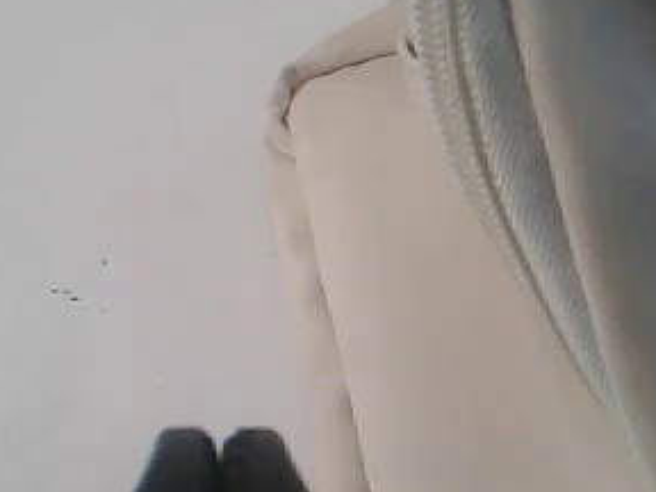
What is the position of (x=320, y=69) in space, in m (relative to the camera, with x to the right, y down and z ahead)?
(-0.003, -0.060, 0.378)

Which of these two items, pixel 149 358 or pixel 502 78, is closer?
pixel 502 78

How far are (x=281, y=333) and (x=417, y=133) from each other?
0.305 ft

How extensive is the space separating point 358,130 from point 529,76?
206 millimetres

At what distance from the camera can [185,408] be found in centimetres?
29.4

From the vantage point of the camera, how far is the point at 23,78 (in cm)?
40.3

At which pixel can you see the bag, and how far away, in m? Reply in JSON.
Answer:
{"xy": [570, 285], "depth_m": 0.164}

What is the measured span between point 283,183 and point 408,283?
0.061 metres

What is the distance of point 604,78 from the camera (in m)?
0.161

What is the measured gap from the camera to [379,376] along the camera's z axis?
0.973ft

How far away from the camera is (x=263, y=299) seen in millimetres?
322

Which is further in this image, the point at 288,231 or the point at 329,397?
the point at 288,231

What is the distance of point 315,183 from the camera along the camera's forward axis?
0.352 metres

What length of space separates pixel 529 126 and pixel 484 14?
0.055ft

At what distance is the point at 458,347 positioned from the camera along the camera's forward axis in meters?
0.305

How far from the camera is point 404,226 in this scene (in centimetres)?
33.7

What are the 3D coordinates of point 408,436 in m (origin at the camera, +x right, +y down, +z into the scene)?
(0.020, 0.047, 0.283)

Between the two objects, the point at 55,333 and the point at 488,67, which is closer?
the point at 488,67
